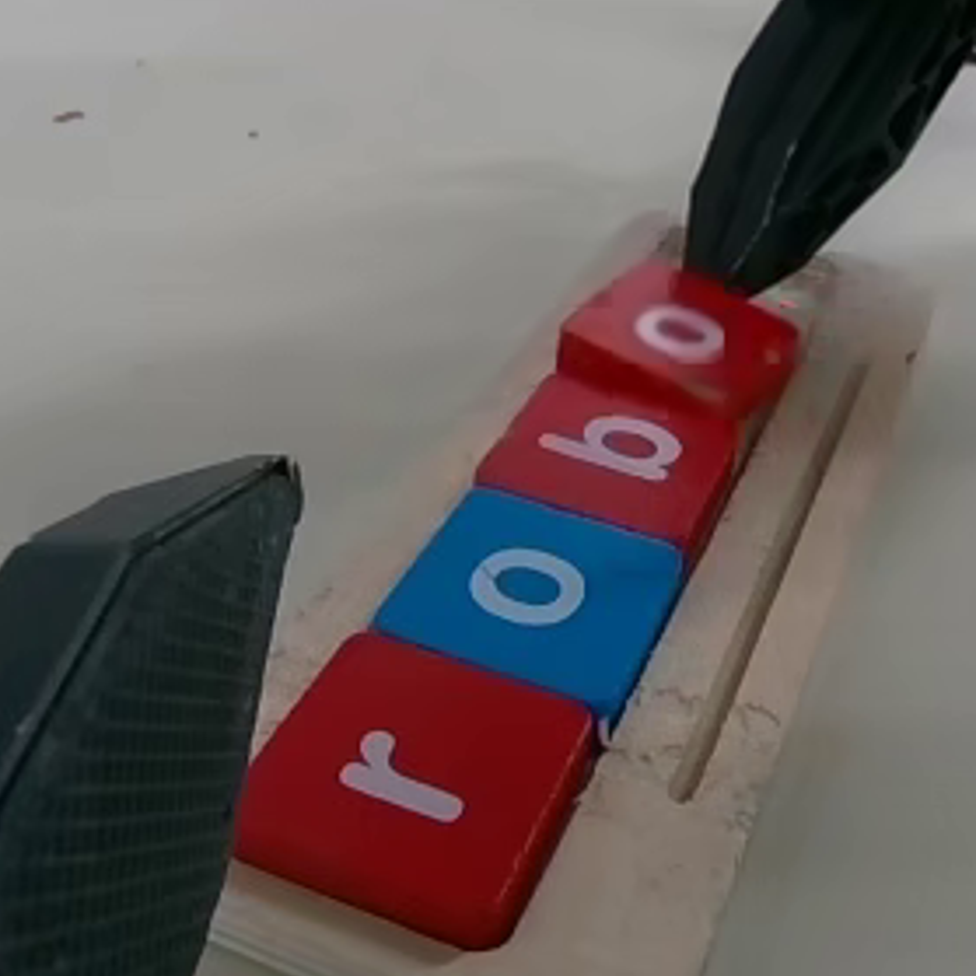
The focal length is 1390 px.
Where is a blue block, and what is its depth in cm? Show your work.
Location: (547, 596)
Edges: (427, 547), (653, 640)
Apparent size = sqrt((653 - 427)**2 + (640 - 547)**2) = 244 px
Real size ~ 3.2 cm
Distance = focal length * real size / apparent size = 1390 * 3.2 / 244 = 18.2 cm
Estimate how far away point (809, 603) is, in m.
0.18
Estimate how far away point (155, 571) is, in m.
0.07
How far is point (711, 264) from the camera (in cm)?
22.9
